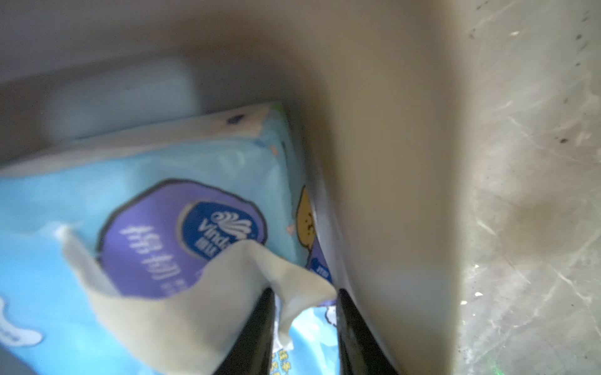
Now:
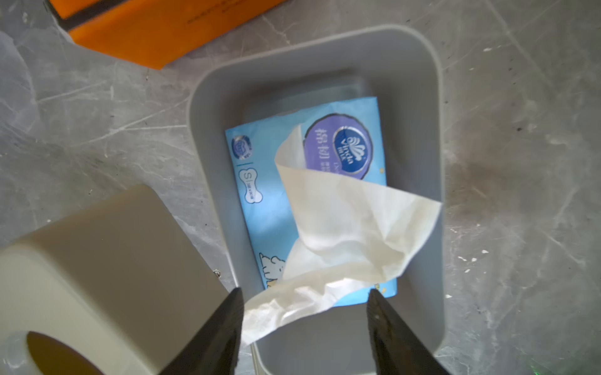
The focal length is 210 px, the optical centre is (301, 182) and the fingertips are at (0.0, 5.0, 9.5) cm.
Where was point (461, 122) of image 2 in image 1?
[479, 128]
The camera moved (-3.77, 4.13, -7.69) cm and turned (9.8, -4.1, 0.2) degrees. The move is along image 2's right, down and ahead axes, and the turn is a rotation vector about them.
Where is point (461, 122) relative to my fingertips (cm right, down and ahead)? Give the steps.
Match in image 1: (479, 128)
Lens distortion: small
Without the rotation = (479, 128) rotated by (-9.8, 4.1, -0.2) degrees = (500, 162)
Parallax in y = 162 - 122 = 40 px
Pixels from centre = 162 - 182 = -20 px
Depth = (focal length * move down - pixels from centre * move ahead) / parallax = (210 * 4.13 - (-20) * (-7.69)) / 40 = (867.3 - 153.8) / 40 = 713.5 / 40 = 17.8 cm
Right of the camera: about 13.6 cm
Down from the camera: about -4.7 cm
Offset = (right, down, depth) - fingertips = (13.6, -4.7, 17.8) - (0.0, 5.0, 9.5) = (13.6, -9.7, 8.3) cm
Would closing now pinch that exact spot? no
